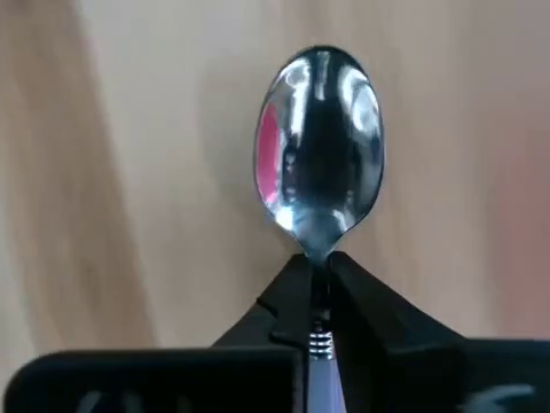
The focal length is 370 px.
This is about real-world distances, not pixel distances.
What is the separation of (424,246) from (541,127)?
0.042 metres

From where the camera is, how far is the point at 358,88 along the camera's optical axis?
0.092m

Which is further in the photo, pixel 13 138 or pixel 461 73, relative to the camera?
pixel 13 138

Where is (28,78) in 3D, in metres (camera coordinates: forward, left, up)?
(0.113, 0.074, 0.038)

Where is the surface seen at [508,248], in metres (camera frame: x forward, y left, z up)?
(0.100, -0.064, -0.011)

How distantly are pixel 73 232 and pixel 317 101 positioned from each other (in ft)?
0.282

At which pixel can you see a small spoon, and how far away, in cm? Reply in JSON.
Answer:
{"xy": [319, 145], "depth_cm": 9.5}

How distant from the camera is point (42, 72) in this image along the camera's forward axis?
4.40 inches

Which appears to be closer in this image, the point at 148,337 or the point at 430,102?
the point at 430,102

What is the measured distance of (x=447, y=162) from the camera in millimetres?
98

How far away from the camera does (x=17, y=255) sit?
123 millimetres

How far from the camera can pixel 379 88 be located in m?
0.098

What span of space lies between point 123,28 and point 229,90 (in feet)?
0.116

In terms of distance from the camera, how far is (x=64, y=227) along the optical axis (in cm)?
11.9

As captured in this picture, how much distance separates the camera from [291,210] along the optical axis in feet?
0.323

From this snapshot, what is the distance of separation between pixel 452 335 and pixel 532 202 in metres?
0.058

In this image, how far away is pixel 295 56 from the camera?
9.3 cm
